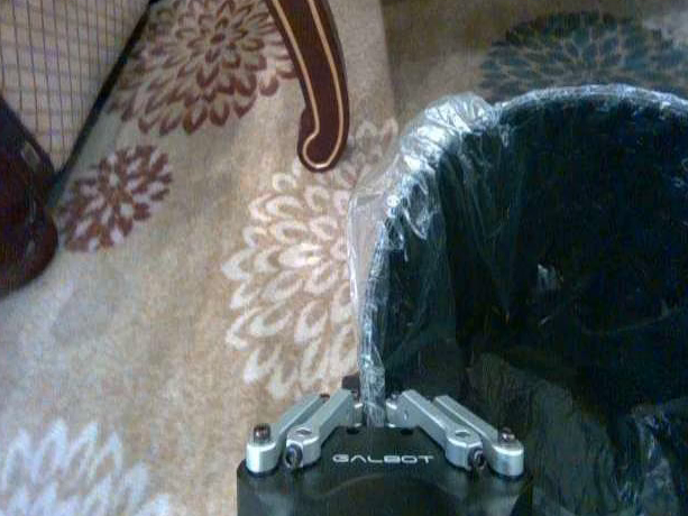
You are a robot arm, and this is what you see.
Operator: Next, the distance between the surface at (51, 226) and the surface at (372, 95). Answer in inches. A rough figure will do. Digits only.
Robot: 24
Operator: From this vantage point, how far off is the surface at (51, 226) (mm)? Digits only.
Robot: 640
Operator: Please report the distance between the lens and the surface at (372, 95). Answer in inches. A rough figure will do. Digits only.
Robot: 28
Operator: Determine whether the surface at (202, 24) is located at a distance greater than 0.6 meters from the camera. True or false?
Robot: true
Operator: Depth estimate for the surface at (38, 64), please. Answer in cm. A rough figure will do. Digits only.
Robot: 65
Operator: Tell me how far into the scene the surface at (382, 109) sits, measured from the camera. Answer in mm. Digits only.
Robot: 700
